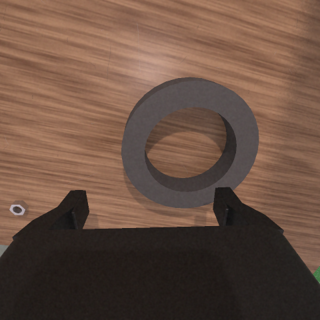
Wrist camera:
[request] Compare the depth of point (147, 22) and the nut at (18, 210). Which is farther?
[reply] The nut at (18, 210) is further.
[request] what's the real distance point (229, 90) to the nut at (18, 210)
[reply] 22.4 centimetres or so.
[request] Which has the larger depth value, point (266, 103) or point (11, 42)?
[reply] Point (266, 103) is more distant.
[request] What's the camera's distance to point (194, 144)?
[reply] Roughly 20.2 centimetres.
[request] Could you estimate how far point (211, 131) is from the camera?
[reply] About 19.7 centimetres from the camera.
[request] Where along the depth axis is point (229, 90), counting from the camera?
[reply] About 15.8 centimetres.
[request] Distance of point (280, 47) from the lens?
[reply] It's about 16.9 centimetres away.
